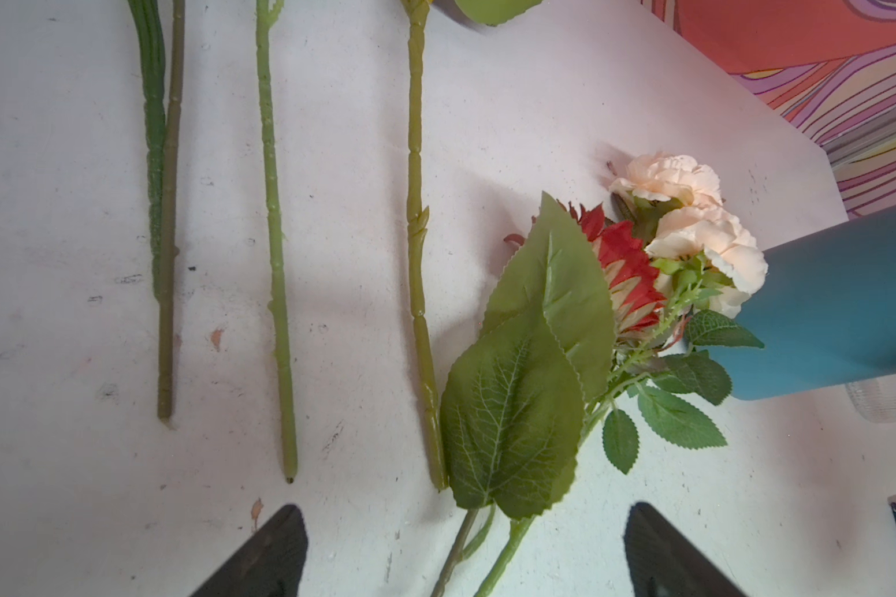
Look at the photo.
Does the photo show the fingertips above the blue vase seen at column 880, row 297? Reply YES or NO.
NO

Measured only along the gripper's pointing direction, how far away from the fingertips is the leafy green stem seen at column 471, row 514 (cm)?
5 cm

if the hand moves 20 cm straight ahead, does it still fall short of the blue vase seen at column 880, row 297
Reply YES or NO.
NO

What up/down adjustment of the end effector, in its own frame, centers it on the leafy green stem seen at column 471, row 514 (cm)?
6 cm down

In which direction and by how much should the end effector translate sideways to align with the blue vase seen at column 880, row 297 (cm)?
23 cm right

